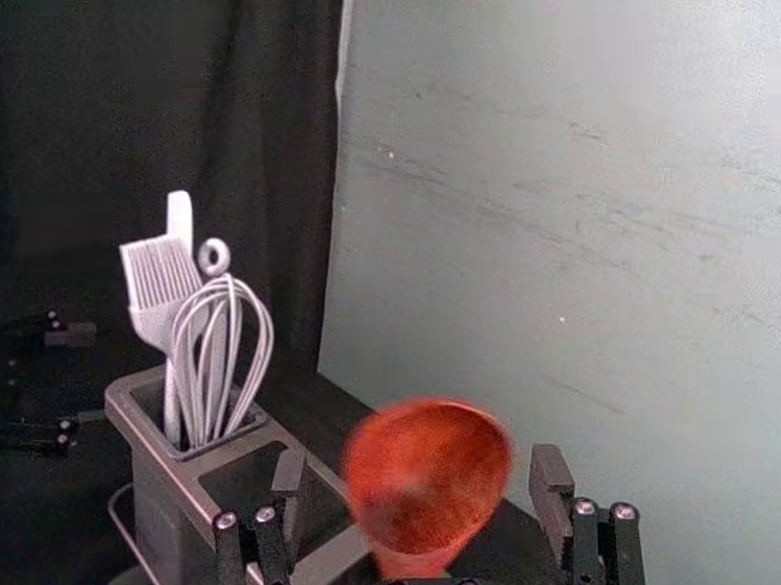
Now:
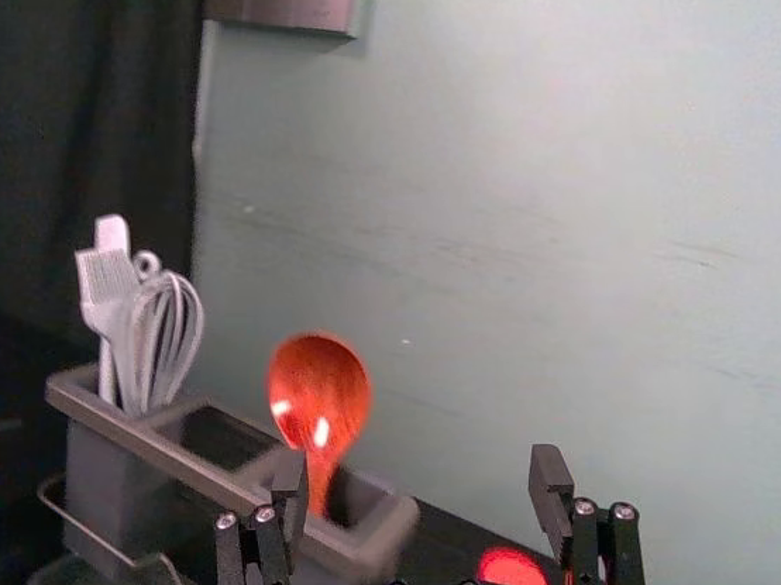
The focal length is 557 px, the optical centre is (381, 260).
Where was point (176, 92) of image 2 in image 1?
[317, 23]
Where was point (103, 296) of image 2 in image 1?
[154, 299]
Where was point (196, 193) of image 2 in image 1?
[338, 136]
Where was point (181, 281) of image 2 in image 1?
[238, 285]
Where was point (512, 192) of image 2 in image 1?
[724, 142]
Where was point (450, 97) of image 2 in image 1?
[645, 15]
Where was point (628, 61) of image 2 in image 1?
out of view
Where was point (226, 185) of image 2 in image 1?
[368, 127]
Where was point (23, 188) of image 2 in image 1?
[166, 132]
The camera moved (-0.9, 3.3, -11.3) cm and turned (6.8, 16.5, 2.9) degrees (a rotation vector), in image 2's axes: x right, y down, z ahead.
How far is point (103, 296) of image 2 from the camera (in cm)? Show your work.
Match in image 1: (154, 299)
Lens distortion: small
Corrected for the turn = (154, 299) rotated by (-6.8, -16.5, -2.9) degrees = (-67, 399)
Parallax in x = -67 − 103 = -170 px
Pixels from centre = -67 − 381 = -448 px
Depth = (focal length × move right − pixels from centre × move ahead) / parallax = (557 × (-0.9) − (-448) × (-11.3)) / (-170) = (-501.3 − 5062.4) / (-170) = -5563.7 / (-170) = 32.7 cm
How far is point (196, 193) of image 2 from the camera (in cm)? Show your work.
Match in image 1: (338, 136)
Lens distortion: small
Corrected for the turn = (338, 136) rotated by (-6.8, -16.5, -2.9) degrees = (166, 205)
Parallax in x = 166 − 196 = -30 px
Pixels from centre = 166 − 381 = -215 px
Depth = (focal length × move right − pixels from centre × move ahead) / parallax = (557 × (-0.9) − (-215) × (-11.3)) / (-30) = (-501.3 − 2429.5) / (-30) = -2930.8 / (-30) = 97.7 cm
